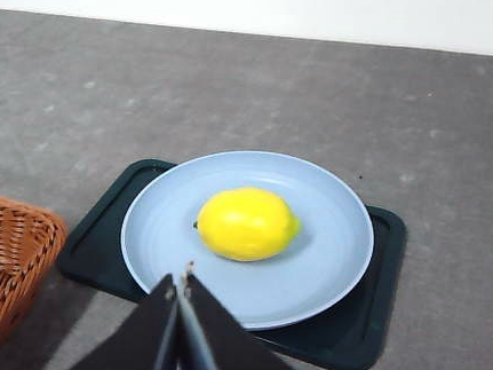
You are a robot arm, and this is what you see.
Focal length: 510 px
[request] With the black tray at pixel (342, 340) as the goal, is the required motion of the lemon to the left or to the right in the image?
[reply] right
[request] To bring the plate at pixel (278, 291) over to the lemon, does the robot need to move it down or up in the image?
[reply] up
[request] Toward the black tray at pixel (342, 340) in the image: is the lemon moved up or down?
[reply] down
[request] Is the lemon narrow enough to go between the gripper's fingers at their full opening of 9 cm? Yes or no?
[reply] Yes.
